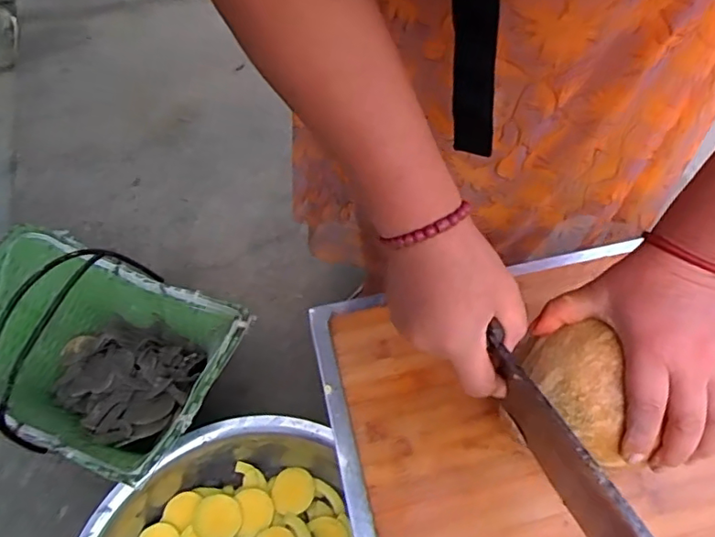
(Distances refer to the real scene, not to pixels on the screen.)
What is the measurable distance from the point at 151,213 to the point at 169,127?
10.31 inches

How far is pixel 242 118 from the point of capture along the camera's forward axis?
4.580 feet

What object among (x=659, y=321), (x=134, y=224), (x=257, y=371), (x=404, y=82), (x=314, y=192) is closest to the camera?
(x=404, y=82)

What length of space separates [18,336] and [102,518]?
310 millimetres

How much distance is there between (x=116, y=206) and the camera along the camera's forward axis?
1287 mm

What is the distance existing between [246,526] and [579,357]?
722 millimetres

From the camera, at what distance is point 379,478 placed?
49.4 centimetres

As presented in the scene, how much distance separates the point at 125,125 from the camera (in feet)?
4.664

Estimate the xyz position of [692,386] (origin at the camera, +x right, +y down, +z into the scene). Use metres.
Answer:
(0.224, 0.079, 0.377)

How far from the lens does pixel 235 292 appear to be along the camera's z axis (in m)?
1.190

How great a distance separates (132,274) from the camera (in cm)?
102.0

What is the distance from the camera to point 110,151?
4.541 feet

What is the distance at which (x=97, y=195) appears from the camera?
1306 mm

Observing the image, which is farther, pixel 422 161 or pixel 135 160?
pixel 135 160

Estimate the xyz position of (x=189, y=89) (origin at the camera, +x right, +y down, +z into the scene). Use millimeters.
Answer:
(-433, -462, 1451)

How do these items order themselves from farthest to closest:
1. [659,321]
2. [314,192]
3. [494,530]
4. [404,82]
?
1. [314,192]
2. [494,530]
3. [659,321]
4. [404,82]

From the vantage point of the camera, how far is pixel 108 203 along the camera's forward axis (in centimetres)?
129.4

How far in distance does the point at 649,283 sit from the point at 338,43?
0.264 meters

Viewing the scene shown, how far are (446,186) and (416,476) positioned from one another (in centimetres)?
26.5

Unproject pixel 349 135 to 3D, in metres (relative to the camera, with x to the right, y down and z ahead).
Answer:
(-0.005, -0.082, 0.346)

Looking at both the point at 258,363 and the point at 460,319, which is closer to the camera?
the point at 460,319

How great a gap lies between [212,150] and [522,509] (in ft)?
3.667

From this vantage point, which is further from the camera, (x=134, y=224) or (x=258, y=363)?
(x=134, y=224)
